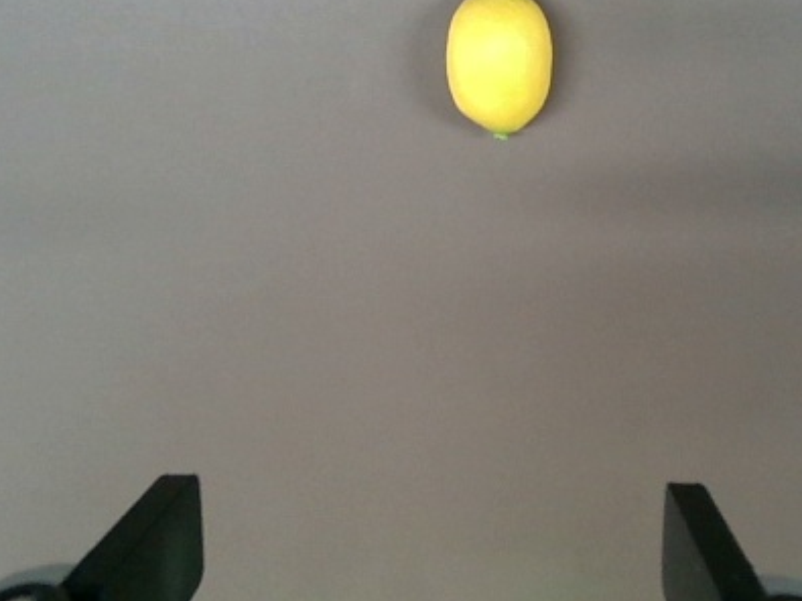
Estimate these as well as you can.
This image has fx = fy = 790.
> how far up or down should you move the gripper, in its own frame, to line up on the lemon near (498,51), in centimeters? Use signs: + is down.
-13.4
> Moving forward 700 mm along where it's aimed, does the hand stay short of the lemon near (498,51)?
No
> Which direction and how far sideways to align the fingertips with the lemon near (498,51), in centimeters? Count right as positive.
1.8
